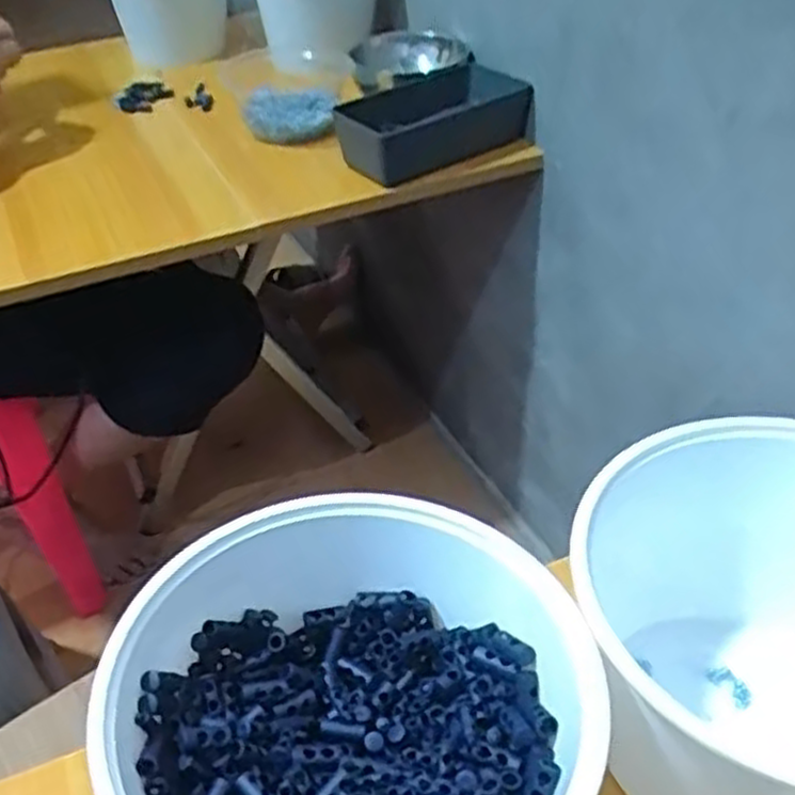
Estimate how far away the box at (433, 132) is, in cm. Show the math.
Edges: (341, 153), (532, 87)
True size: about 19.9 cm
Size in the image = sqrt((532 - 341)^2 + (153 - 87)^2) = 202 px
Focal length: about 820 px
Distance = focal length * true size / size in the image = 820 * 19.9 / 202 = 80.8 cm
